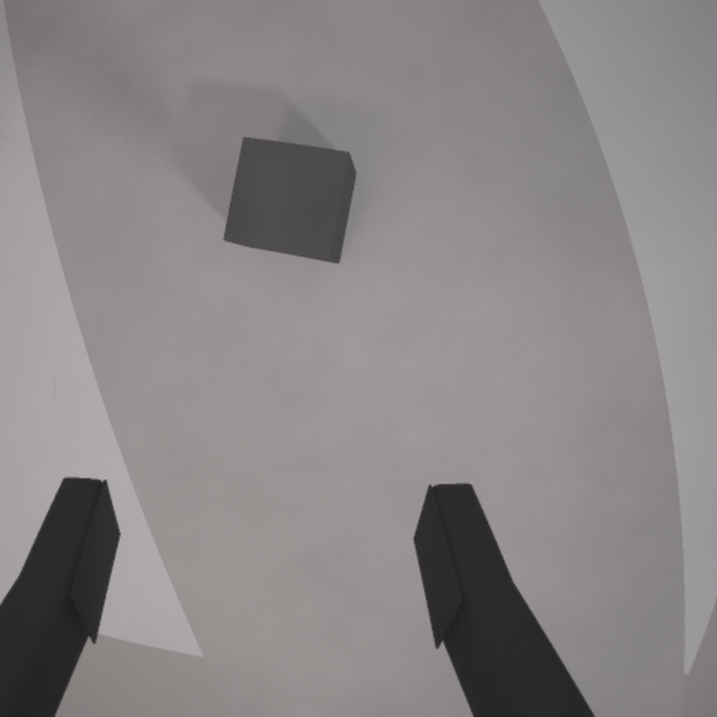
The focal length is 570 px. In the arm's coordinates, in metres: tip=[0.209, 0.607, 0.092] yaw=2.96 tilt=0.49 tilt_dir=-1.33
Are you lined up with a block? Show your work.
Block: at (292, 199)
Where the gripper would land: (331, 399)
Offset right in the picture: about -0.012 m
Offset up in the picture: about 0.079 m
Picture right, in the arm's axes = (cos(yaw), sin(yaw)) = (cos(2.96), sin(2.96)) = (-0.984, 0.181)
Picture up, in the arm's axes = (-sin(yaw), cos(yaw)) = (-0.181, -0.984)
Move = offset right * picture right + offset up * picture up = -0.012 * (-0.984, 0.181) + 0.079 * (-0.181, -0.984) = (-0.002, -0.080) m
Target = tip + move = (0.209, 0.607) + (-0.002, -0.080) = (0.207, 0.527) m
Distance to move = sqrt((-0.002)^2 + (-0.080)^2) = 0.080 m
Lined up (within 0.02 m)? 0.080 >= 0.02, so no
